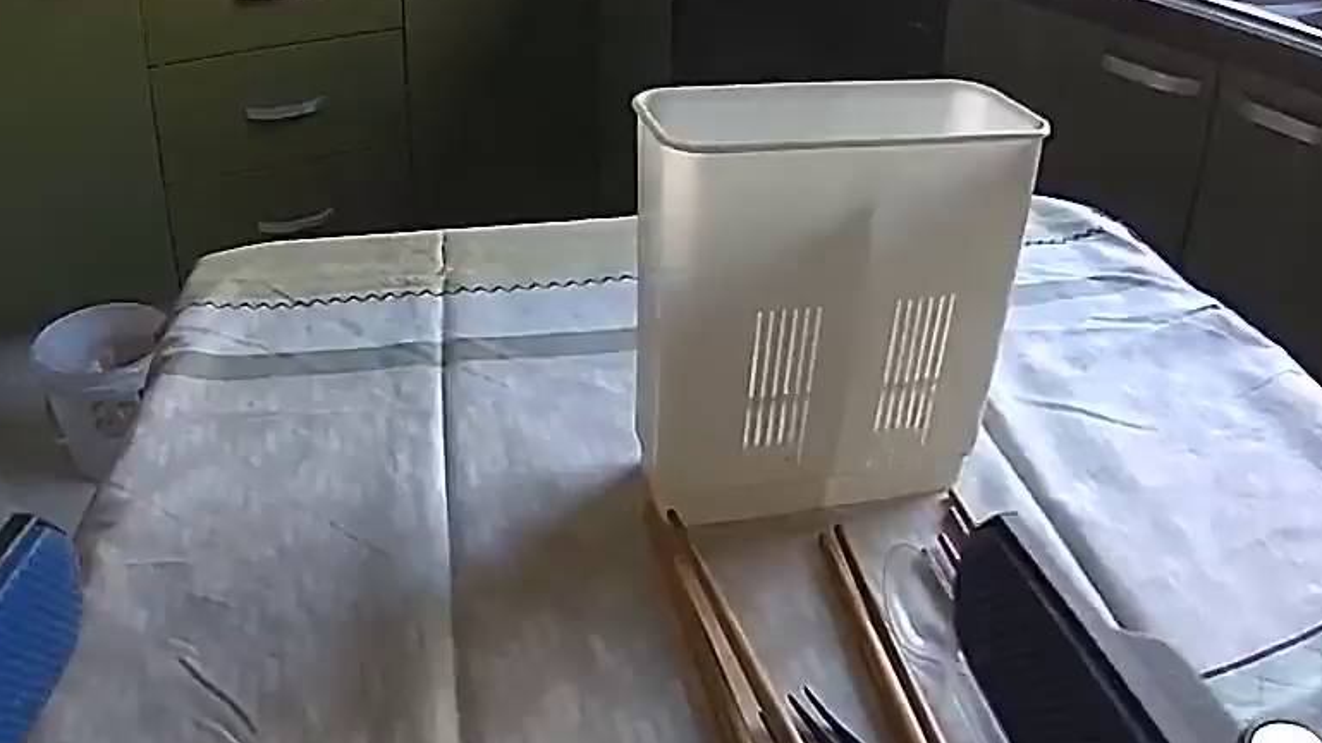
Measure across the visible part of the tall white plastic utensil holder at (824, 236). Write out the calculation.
Real span ≈ 16.3 cm
Edges: (840, 83), (842, 505)
Apparent span = √((842 − 840)² + (505 − 83)²) = 422 px
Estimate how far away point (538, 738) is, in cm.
30.2
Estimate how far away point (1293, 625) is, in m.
0.30
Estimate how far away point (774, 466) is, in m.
0.38
